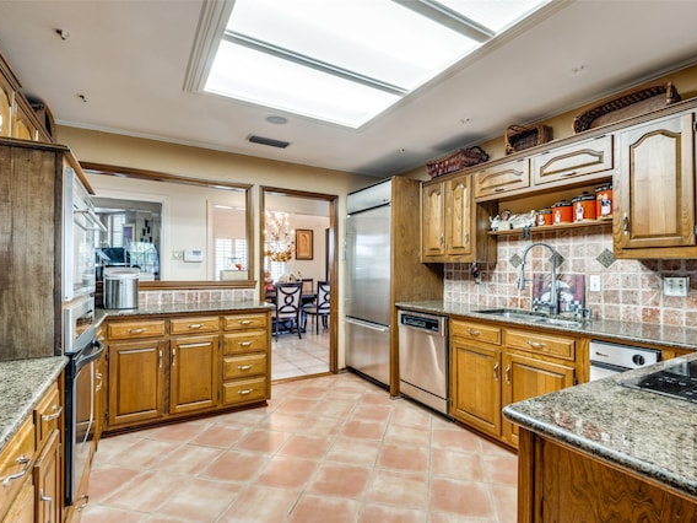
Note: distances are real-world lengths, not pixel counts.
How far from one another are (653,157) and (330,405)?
9.40 feet

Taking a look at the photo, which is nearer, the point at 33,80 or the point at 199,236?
the point at 33,80

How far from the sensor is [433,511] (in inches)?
74.3

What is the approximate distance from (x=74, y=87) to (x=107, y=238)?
1.83 meters

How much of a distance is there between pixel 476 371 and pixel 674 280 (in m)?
1.30

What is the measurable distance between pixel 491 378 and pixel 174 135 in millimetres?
3226

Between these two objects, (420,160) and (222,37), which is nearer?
(222,37)

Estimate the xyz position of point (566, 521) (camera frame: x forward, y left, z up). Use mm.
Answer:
(837, -486, -578)

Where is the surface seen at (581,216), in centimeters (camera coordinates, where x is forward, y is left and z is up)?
(249, -154, 30)

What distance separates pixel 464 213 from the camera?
125 inches

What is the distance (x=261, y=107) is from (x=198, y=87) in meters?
0.44

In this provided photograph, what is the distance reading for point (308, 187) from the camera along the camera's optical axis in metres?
4.19

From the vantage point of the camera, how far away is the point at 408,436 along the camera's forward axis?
8.96 feet

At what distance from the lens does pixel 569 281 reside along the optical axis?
269 cm

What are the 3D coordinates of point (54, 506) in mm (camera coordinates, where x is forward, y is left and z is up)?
(1358, 1032, -861)

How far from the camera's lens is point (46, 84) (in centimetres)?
241

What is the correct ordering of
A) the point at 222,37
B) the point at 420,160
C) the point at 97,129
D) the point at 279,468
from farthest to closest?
the point at 420,160 → the point at 97,129 → the point at 279,468 → the point at 222,37

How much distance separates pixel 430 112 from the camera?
2.75 meters

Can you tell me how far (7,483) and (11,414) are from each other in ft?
0.49

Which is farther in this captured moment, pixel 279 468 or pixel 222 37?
pixel 279 468

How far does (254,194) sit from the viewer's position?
3877mm

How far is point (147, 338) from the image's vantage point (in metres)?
2.85

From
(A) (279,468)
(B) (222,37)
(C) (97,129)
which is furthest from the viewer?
(C) (97,129)
